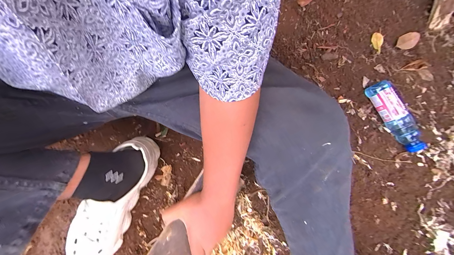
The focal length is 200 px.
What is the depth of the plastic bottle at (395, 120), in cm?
60.7
